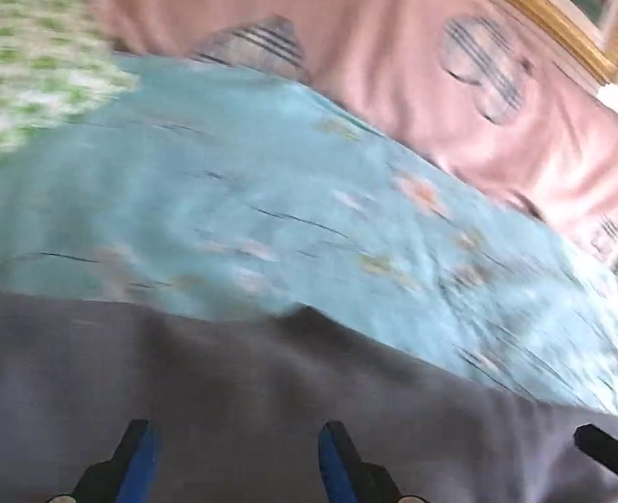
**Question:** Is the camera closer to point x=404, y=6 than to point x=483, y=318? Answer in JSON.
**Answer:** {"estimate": false}

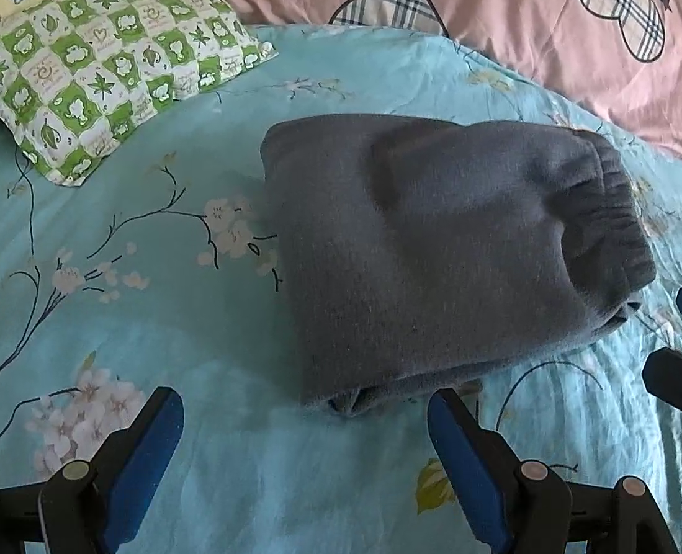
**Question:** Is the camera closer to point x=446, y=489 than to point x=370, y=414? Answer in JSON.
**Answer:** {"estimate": true}

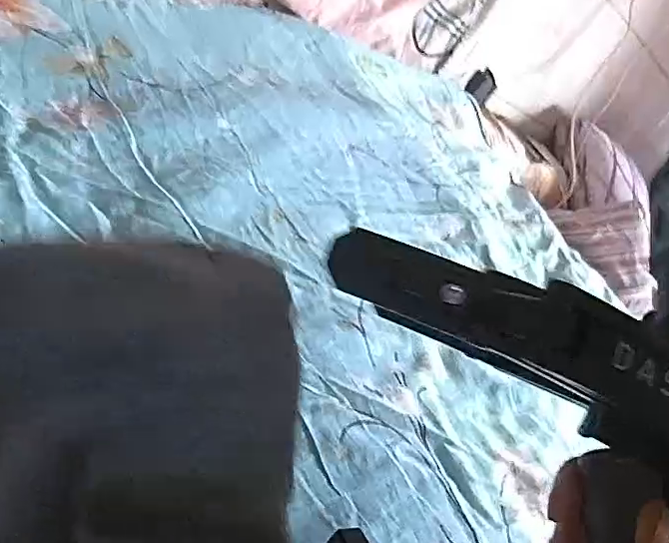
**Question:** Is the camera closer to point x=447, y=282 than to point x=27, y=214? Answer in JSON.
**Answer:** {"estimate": true}

